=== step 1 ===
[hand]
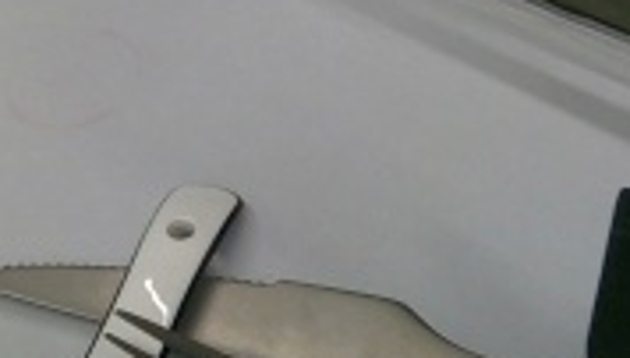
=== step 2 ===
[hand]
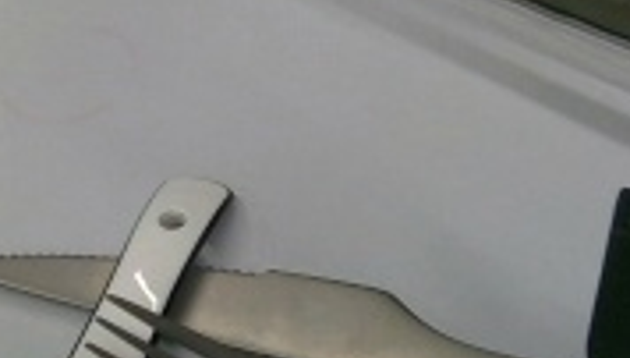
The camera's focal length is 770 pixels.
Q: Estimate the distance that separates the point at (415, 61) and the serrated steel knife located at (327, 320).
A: 3.2 in
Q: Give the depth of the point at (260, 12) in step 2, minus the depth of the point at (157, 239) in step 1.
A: 2.6 in
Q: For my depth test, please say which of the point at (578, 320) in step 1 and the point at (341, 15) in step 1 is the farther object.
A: The point at (341, 15) in step 1
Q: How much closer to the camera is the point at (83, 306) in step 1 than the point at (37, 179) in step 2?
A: 1.0 in
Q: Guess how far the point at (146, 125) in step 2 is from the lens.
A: 7.8 in
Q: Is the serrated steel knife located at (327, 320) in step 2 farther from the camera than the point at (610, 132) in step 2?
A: No
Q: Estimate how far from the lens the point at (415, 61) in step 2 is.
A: 8.4 in
